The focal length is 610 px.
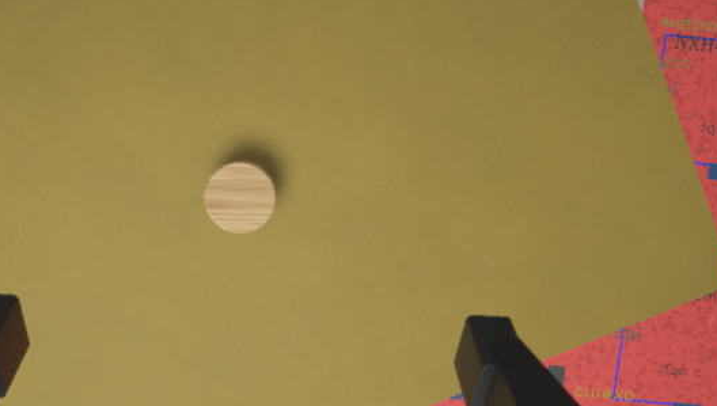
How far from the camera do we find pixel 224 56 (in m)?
0.425

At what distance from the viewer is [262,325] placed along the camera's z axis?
45.6cm

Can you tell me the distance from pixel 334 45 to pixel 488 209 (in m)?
0.166

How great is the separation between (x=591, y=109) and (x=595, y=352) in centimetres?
18.4

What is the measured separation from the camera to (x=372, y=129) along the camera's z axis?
44.7 cm

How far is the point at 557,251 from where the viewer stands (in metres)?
0.479

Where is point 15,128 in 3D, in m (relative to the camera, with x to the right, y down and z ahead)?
(-0.245, -0.053, 0.411)

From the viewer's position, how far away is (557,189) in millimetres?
473

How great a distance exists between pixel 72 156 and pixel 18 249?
79 millimetres

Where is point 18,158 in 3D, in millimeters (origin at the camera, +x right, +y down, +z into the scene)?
(-244, -32, 414)

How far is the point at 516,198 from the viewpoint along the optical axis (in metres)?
0.470

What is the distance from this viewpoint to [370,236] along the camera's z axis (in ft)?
1.502

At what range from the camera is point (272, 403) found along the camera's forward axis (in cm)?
46.5
